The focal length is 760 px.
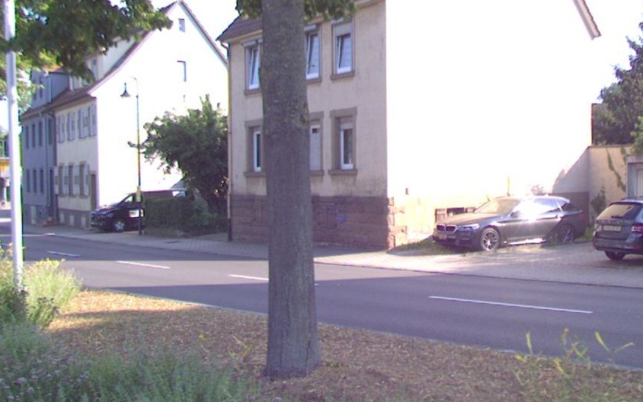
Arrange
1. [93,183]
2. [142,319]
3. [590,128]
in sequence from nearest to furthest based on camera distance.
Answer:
[142,319], [590,128], [93,183]

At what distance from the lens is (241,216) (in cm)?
2802

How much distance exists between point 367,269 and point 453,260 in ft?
7.18

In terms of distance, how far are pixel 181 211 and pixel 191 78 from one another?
42.0 ft

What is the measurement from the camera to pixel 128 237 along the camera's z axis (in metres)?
37.4

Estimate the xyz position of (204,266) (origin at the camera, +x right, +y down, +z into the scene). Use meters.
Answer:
(-3.06, 1.72, 21.11)

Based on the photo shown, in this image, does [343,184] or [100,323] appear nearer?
[100,323]

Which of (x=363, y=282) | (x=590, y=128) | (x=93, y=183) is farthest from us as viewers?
(x=93, y=183)

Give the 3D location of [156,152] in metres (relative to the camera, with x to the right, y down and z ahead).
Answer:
(-6.85, -2.00, 33.73)

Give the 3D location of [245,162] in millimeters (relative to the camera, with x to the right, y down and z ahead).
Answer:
(-2601, -1342, 27841)

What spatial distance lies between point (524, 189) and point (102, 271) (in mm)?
13093

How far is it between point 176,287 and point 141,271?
14.4 feet

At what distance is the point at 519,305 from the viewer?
1126 cm

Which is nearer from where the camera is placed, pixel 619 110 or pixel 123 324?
pixel 123 324

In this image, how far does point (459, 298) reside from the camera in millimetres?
12746

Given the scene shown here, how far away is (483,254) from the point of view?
19.5 meters

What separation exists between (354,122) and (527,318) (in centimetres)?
1321

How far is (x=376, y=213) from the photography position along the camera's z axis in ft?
70.8

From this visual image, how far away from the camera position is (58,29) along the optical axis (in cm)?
599

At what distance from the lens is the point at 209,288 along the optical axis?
588 inches

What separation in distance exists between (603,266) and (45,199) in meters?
41.5

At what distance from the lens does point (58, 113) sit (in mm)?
47826

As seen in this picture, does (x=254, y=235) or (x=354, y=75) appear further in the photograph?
(x=254, y=235)
